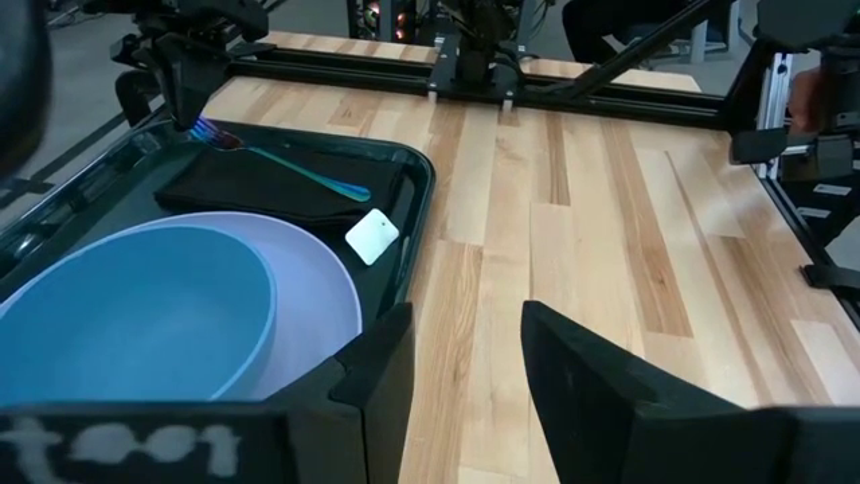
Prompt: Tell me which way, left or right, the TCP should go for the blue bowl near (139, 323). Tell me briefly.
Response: Left, that's it.

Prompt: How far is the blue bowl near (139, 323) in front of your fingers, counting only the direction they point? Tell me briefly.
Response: Estimated 6.5 inches.

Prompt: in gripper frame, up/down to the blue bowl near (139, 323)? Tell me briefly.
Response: Shift 3.8 inches down to line up.

